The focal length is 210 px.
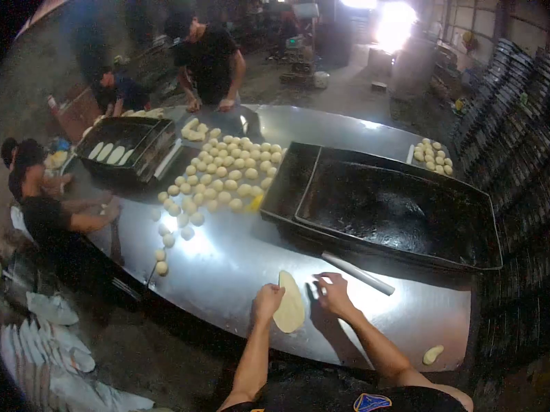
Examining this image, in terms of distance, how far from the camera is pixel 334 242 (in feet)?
2.14

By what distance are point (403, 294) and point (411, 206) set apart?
31.8 centimetres

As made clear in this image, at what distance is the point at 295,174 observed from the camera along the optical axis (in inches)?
28.59

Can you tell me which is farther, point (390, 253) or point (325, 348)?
point (390, 253)

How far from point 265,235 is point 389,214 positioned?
0.44 m

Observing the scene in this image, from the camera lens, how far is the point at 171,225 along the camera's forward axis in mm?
796

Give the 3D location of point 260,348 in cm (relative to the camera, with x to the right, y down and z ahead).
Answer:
(-4.1, 33.0, 40.9)

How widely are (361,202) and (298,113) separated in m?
0.79

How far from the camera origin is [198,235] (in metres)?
0.77

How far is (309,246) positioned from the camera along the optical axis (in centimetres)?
68.1

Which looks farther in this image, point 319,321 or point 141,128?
point 141,128

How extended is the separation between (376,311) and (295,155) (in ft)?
2.00

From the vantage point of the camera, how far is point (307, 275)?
64.4 centimetres

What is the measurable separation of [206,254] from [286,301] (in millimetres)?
327

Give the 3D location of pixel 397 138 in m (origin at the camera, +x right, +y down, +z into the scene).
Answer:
(0.700, -0.400, 1.027)

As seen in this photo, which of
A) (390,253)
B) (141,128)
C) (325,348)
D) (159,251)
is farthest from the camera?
(141,128)

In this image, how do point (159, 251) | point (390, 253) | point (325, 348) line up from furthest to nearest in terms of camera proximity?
point (159, 251) > point (390, 253) > point (325, 348)

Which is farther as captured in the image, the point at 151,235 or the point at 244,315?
the point at 151,235

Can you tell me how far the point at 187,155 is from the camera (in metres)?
1.12

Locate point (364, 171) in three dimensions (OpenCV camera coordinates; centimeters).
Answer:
(35.4, -13.9, 78.2)

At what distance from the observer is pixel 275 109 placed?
1.26 metres

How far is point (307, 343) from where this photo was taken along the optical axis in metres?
0.52

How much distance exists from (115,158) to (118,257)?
0.57m
